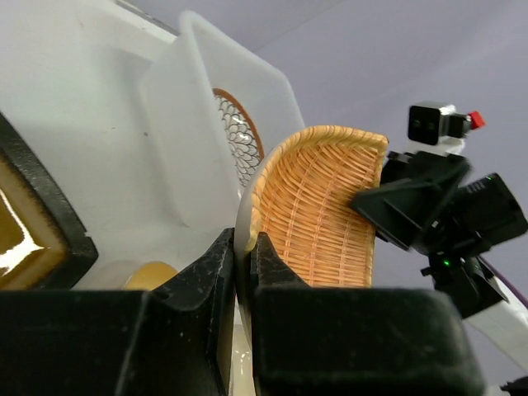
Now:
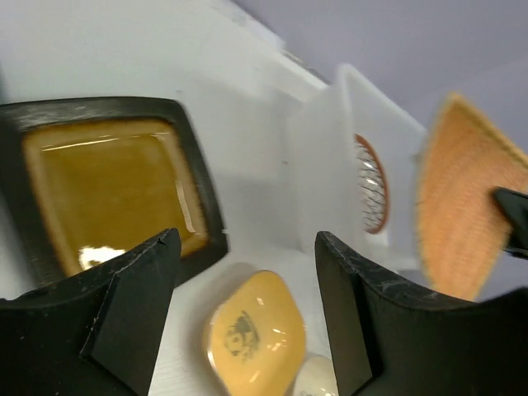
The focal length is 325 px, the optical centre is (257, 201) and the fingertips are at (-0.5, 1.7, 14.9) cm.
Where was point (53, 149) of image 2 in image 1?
out of view
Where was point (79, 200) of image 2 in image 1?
out of view
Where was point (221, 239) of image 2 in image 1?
[84, 245]
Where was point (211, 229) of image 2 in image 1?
[68, 237]
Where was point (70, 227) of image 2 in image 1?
out of view
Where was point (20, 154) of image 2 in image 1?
out of view
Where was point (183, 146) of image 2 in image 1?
out of view
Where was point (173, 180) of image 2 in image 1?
out of view
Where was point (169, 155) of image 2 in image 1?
out of view
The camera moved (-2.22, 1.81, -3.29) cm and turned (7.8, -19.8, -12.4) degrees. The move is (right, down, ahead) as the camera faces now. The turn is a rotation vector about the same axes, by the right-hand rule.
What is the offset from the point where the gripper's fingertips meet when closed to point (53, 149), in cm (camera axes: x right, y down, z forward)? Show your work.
Match in image 1: out of view, so can't triangulate
Depth by eye ≈ 28.4 cm
Right of the camera ≈ -18.1 cm
Down from the camera ≈ -4.6 cm
Offset = (right, down, depth) - fingertips = (-18.1, -4.6, 28.4) - (-0.5, 1.7, 14.9) = (-17.6, -6.3, 13.5) cm
Would closing now pinch that exact spot? no
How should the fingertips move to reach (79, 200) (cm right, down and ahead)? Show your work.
Match in image 1: out of view, so can't triangulate
Depth by eye ≈ 29.4 cm
Right of the camera ≈ -16.3 cm
Down from the camera ≈ 0.0 cm
Offset = (right, down, depth) - fingertips = (-16.3, 0.0, 29.4) - (-0.5, 1.7, 14.9) = (-15.8, -1.7, 14.5) cm
Would closing now pinch that exact spot? no
